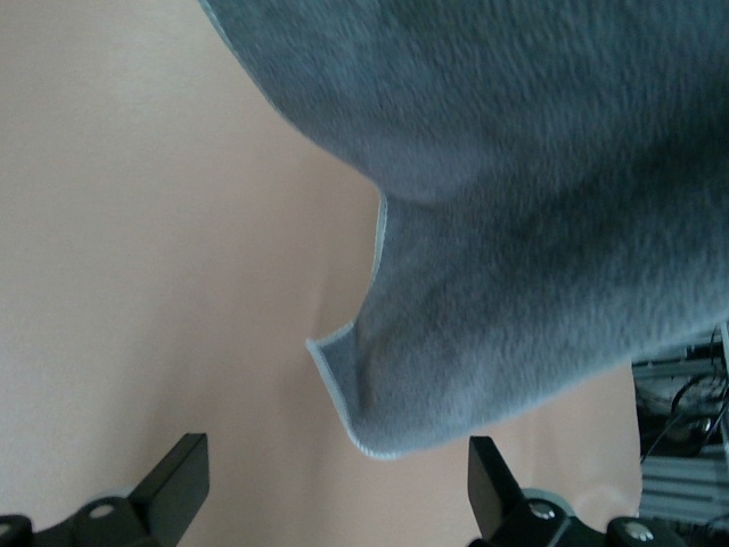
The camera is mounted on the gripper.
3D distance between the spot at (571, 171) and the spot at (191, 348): 36.4 cm
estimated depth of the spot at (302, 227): 47.8 cm
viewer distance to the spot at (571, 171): 12.9 cm
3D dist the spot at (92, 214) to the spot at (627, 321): 39.8 cm
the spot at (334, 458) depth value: 45.9 cm
